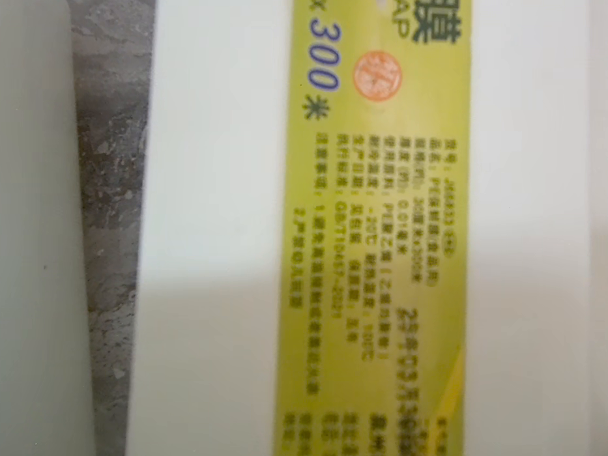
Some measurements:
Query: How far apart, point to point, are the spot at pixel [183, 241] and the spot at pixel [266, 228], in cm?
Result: 1.3 cm.
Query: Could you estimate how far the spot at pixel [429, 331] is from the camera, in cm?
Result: 6.9 cm.
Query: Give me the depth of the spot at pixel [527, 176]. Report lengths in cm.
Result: 6.8 cm.
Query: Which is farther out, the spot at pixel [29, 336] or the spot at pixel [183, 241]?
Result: The spot at pixel [29, 336].
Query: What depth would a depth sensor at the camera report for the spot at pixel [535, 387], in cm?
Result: 6.7 cm.
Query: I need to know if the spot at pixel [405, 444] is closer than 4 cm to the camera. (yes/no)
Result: No.
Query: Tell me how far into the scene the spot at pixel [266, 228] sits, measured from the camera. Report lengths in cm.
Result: 7.3 cm.
